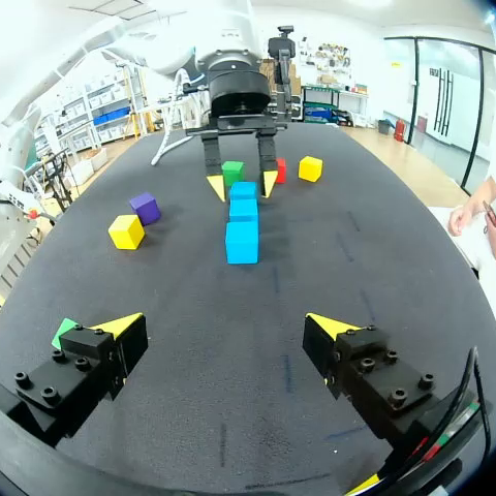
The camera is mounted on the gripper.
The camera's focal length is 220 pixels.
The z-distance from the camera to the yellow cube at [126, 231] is 23 centimetres.
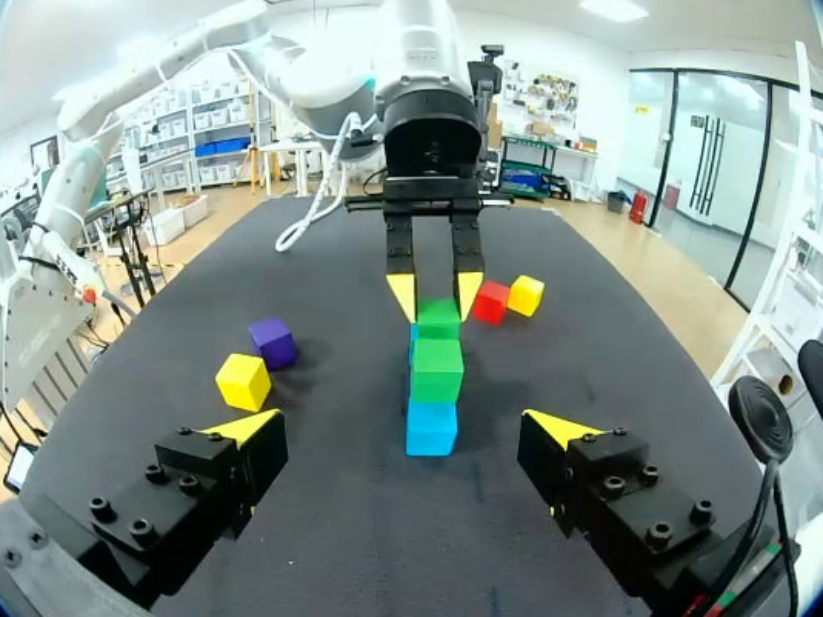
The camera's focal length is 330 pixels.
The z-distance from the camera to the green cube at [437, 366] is 19 centimetres.
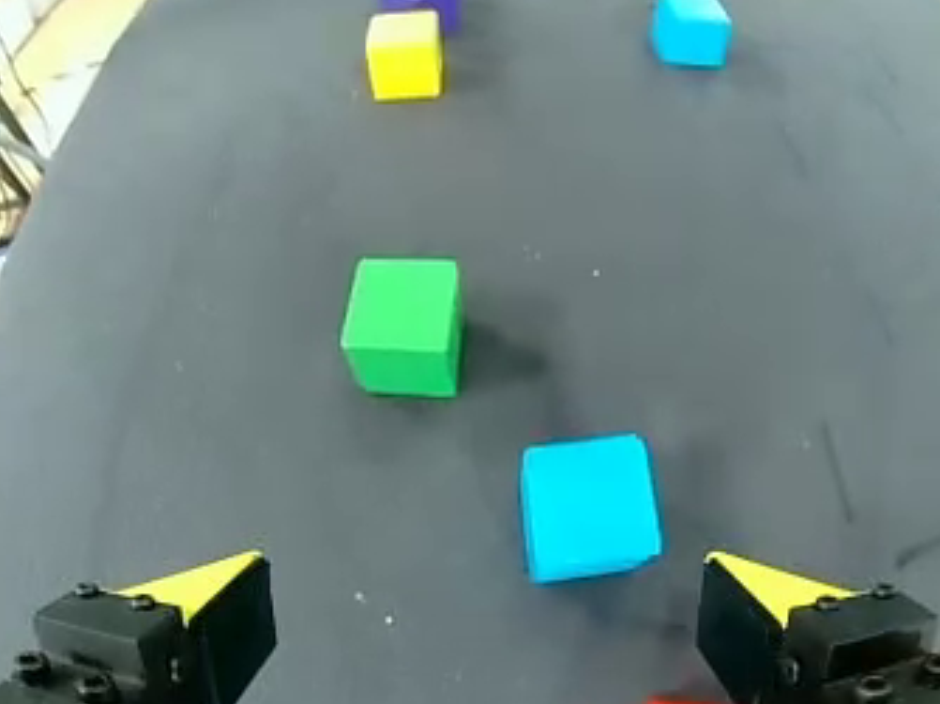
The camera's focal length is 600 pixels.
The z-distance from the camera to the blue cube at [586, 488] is 14 centimetres.
